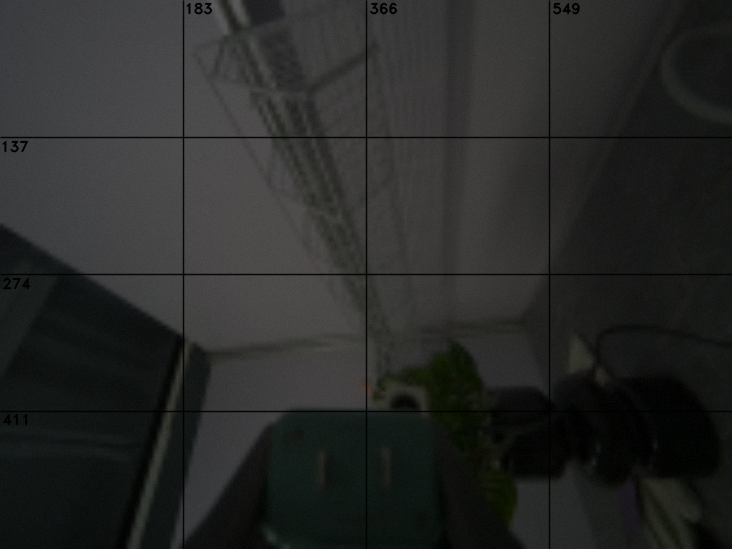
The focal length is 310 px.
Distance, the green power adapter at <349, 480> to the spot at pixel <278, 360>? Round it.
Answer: ~0.91 metres
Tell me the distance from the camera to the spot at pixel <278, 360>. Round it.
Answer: ~0.92 metres
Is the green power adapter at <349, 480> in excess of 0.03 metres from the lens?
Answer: Yes
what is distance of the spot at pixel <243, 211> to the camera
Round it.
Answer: ~0.49 metres
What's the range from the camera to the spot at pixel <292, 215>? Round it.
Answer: ~0.49 metres
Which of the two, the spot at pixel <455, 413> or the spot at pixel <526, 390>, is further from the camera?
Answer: The spot at pixel <526, 390>
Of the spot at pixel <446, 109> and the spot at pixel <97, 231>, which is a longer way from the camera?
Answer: The spot at pixel <97, 231>
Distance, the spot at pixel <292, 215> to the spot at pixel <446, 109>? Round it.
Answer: ~0.26 metres
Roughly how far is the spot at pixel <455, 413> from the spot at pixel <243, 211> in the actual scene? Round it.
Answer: ~0.40 metres
